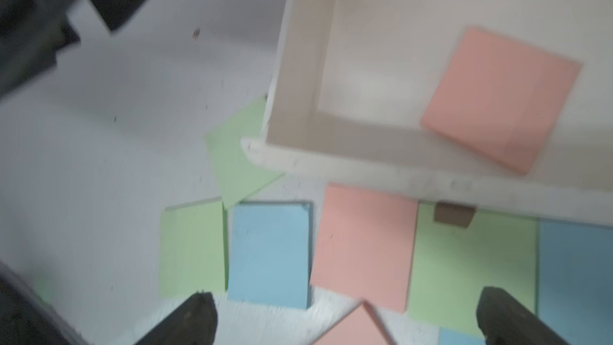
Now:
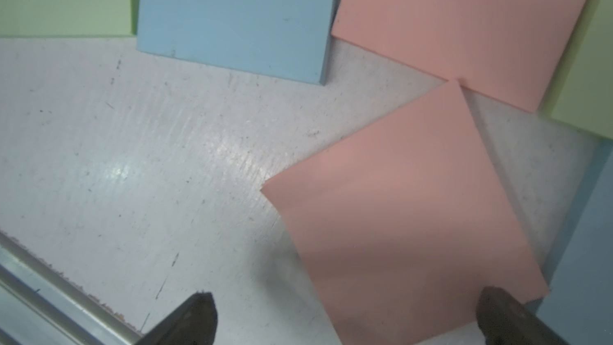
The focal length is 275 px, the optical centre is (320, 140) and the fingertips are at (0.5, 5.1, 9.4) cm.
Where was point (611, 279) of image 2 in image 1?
out of view
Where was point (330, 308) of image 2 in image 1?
out of view
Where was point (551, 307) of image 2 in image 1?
out of view
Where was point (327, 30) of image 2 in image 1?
[307, 283]
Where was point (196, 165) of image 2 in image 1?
out of view
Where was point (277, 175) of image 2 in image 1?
out of view
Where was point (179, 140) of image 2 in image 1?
[246, 342]
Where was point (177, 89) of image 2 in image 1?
[244, 316]
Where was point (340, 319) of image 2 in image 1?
out of view
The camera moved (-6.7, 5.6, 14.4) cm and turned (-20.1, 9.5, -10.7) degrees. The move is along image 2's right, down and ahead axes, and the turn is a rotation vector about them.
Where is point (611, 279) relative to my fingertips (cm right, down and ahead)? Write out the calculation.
Match in image 1: out of view, so can't triangulate
Depth ≈ 9.3 cm
Right of the camera ≈ 9.9 cm
Down from the camera ≈ 4.4 cm
From the fingertips = (right, down, depth) - fingertips = (9.9, 4.4, 9.3) - (0.5, 5.1, 9.4) = (9.4, -0.7, -0.1) cm
Between the fingers? no
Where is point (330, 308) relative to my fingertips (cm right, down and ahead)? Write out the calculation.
Match in image 1: out of view, so can't triangulate
Depth ≈ 10.9 cm
Right of the camera ≈ 0.4 cm
Down from the camera ≈ 6.2 cm
From the fingertips = (right, down, depth) - fingertips = (0.4, 6.2, 10.9) - (0.5, 5.1, 9.4) = (-0.1, 1.1, 1.5) cm
Between the fingers? maybe
